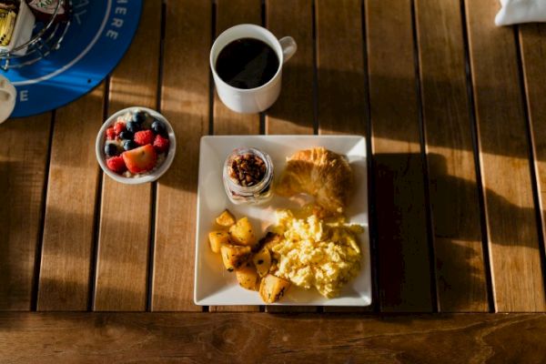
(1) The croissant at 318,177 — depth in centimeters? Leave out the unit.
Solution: 97
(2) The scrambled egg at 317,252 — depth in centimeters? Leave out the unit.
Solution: 95
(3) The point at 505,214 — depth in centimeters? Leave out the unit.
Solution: 102
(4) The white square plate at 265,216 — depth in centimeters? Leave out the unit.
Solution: 100
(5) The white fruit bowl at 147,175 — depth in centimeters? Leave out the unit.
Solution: 98
